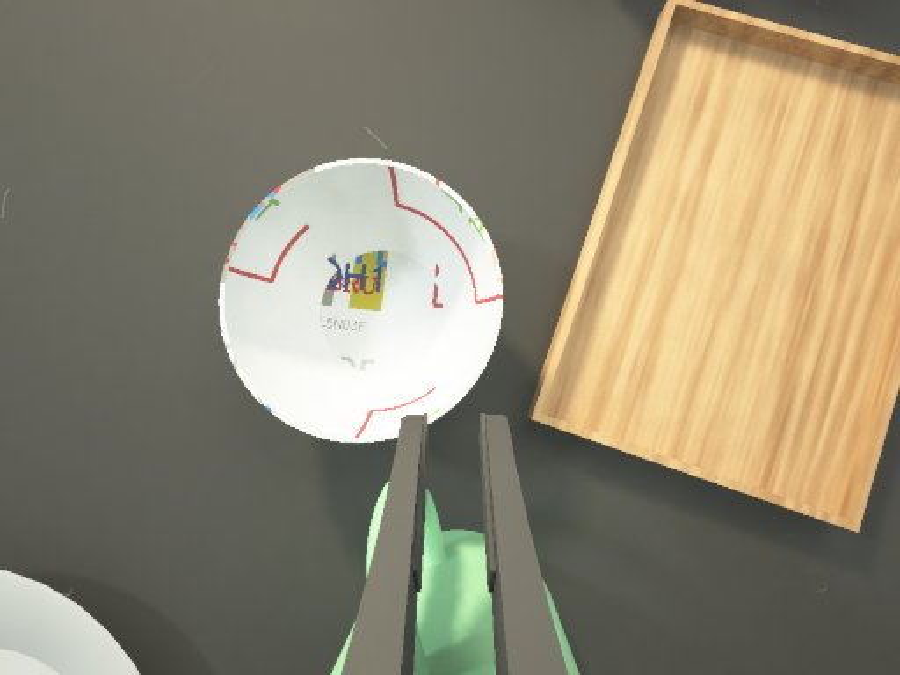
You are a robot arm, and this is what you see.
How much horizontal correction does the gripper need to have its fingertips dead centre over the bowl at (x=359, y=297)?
0.05 m
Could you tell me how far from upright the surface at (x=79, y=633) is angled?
72 degrees
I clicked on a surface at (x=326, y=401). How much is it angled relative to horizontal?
60 degrees
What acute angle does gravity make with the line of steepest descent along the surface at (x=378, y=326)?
90 degrees
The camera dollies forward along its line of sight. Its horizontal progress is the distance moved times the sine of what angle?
5 degrees
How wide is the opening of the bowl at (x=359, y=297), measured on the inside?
0.09 m
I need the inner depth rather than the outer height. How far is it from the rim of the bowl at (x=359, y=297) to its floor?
0.04 m
